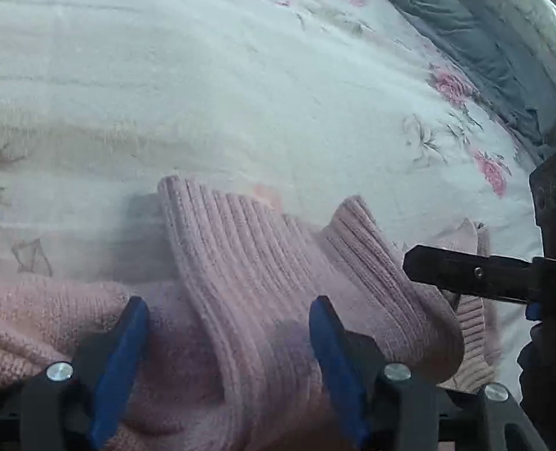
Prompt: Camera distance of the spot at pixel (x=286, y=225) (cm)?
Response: 16.8 centimeters

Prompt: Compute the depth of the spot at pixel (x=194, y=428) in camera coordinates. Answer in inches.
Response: 4.0 inches

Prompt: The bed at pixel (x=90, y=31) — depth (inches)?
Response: 7.4 inches

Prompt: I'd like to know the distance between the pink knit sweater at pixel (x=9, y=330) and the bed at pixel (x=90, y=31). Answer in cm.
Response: 20.2 centimeters

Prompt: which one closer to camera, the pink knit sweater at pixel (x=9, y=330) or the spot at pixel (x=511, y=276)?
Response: The pink knit sweater at pixel (x=9, y=330)

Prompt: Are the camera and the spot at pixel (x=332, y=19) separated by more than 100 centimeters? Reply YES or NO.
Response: NO

